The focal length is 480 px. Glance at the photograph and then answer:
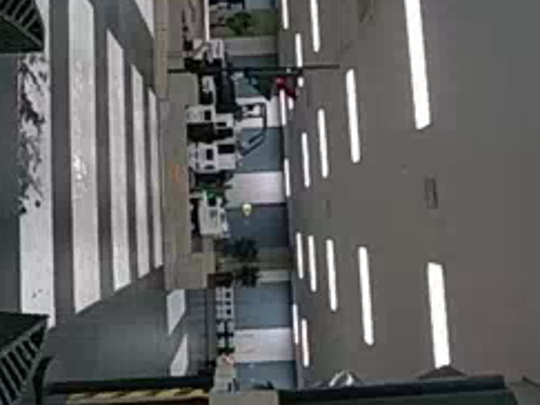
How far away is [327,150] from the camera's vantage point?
8496 millimetres

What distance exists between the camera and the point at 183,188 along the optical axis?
7208 mm

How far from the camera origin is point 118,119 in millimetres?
4269

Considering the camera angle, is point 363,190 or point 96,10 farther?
point 363,190

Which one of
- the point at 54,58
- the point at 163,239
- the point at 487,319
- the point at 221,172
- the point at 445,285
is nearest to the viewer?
the point at 54,58

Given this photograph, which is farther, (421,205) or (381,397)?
(421,205)

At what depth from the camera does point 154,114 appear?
606.7 cm

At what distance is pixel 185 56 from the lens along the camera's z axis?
6730 millimetres

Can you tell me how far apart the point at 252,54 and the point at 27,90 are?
9276mm

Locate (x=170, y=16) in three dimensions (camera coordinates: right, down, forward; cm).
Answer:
(-151.4, -279.2, 701.5)

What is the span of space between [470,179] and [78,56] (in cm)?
286.1

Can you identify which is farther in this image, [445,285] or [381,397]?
[445,285]

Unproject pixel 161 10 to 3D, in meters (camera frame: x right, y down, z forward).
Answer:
(-1.498, -2.630, 6.361)

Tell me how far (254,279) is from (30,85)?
398.20 inches

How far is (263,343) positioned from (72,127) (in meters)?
10.113

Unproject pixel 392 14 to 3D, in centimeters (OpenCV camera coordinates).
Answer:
(121.6, -190.1, 491.0)

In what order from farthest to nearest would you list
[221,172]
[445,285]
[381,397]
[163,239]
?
[221,172], [163,239], [445,285], [381,397]

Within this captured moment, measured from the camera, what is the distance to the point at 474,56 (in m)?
3.361

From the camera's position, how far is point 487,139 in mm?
3257

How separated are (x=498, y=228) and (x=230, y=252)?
936.9cm

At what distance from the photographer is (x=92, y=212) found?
11.068 feet

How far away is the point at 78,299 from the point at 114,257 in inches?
35.94

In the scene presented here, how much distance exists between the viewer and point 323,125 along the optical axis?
8659 millimetres
